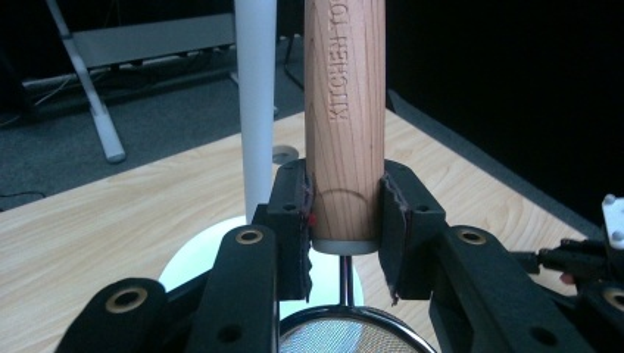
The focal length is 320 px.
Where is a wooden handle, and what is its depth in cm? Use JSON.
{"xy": [345, 22], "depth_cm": 9.1}
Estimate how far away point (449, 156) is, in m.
0.53
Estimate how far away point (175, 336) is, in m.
0.06
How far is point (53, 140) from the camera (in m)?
1.36
